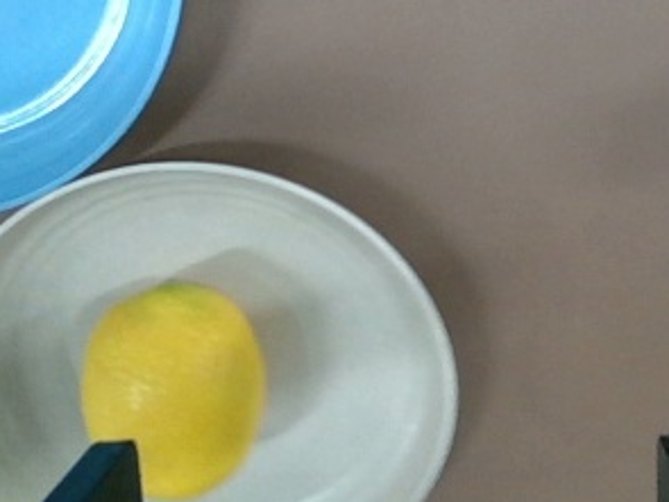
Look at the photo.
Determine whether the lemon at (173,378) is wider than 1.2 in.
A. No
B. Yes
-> B.
